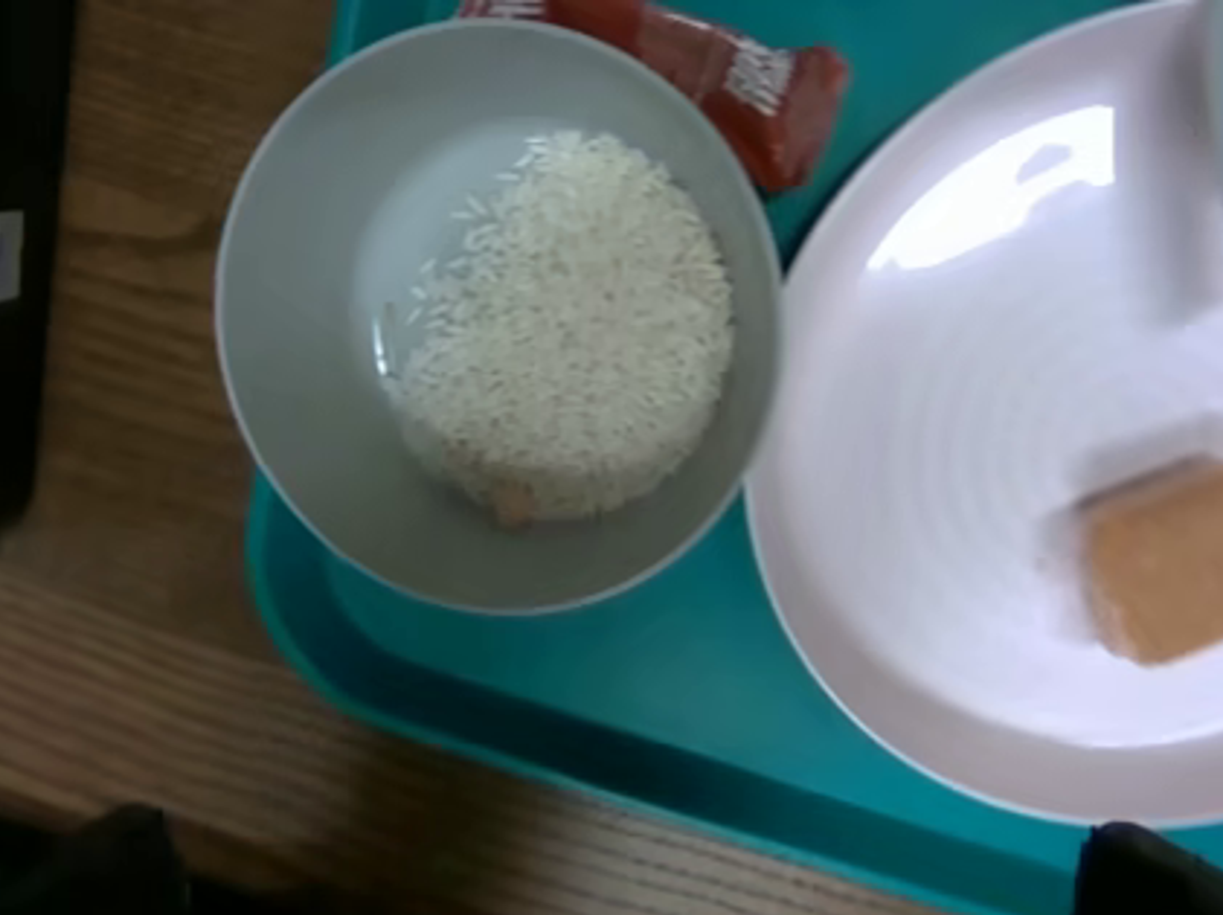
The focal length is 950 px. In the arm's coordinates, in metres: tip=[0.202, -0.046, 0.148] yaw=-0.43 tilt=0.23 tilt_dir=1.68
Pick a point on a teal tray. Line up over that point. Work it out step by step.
Teal tray: at (643, 698)
Where the gripper would land: (690, 549)
Error right in the picture ~ -0.014 m
Error up in the picture ~ -0.057 m
Picture right, in the arm's axes = (cos(yaw), sin(yaw)) = (cos(-0.43), sin(-0.43)) = (0.909, -0.417)
Picture up, in the arm's axes = (-sin(yaw), cos(yaw)) = (0.417, 0.909)
Move = error right * picture right + error up * picture up = -0.014 * (0.909, -0.417) + (-0.057) * (0.417, 0.909) = (-0.036, -0.046) m
New position = tip + move = (0.202, -0.046) + (-0.036, -0.046) = (0.166, -0.092) m
Length of the move = sqrt((-0.036)**2 + (-0.046)**2) = 0.058 m
Lined up before moving (within 0.02 m)? 0.058 >= 0.02, so no
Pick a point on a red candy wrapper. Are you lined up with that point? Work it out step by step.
Red candy wrapper: at (765, 88)
Where the gripper would land: (690, 549)
Error right in the picture ~ 0.012 m
Error up in the picture ~ 0.097 m
Picture right, in the arm's axes = (cos(yaw), sin(yaw)) = (cos(-0.43), sin(-0.43)) = (0.909, -0.417)
Picture up, in the arm's axes = (-sin(yaw), cos(yaw)) = (0.417, 0.909)
Move = error right * picture right + error up * picture up = 0.012 * (0.909, -0.417) + 0.097 * (0.417, 0.909) = (0.051, 0.083) m
New position = tip + move = (0.202, -0.046) + (0.051, 0.083) = (0.253, 0.037) m
Length of the move = sqrt(0.051**2 + 0.083**2) = 0.097 m
Lined up (within 0.02 m)? 0.097 >= 0.02, so no
